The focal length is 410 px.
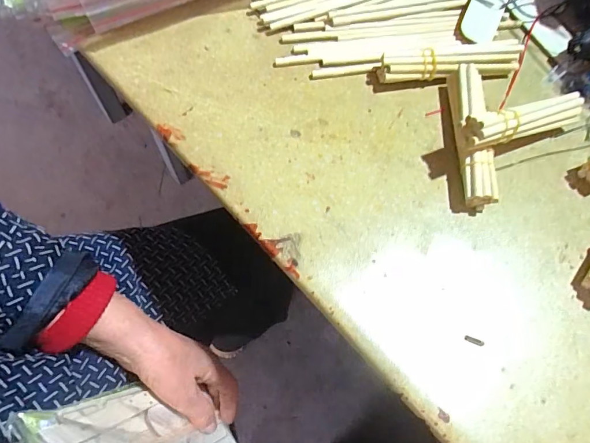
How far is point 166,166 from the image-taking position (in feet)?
3.36

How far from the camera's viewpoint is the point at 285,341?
35.96 inches

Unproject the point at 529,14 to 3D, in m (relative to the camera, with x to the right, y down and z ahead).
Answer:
(0.193, -0.170, 0.333)

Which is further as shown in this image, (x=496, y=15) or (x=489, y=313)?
(x=496, y=15)

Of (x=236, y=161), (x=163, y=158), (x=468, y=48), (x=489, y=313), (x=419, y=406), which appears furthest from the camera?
(x=163, y=158)

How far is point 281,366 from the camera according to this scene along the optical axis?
2.893ft

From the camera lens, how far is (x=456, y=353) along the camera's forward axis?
0.726 feet

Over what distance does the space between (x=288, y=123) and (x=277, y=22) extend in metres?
0.09

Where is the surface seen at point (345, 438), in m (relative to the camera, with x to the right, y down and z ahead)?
(0.103, 0.442, 0.828)

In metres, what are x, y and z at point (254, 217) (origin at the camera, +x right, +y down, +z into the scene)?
(-0.025, -0.002, 0.247)

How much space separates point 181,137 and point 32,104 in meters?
1.08

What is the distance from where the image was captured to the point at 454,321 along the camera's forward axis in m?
0.23

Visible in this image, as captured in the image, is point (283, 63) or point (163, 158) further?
point (163, 158)

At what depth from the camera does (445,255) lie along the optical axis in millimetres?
244

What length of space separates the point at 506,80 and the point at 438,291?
0.18 m

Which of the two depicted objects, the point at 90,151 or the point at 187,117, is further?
the point at 90,151

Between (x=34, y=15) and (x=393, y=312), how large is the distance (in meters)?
0.32

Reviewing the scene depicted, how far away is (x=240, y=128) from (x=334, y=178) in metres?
0.07

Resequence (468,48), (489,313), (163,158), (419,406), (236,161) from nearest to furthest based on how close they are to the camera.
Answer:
(419,406)
(489,313)
(236,161)
(468,48)
(163,158)

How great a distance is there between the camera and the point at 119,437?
0.992 ft

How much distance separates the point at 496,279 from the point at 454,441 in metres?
0.09

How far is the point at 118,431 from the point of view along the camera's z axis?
0.30 m

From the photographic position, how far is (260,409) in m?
0.85
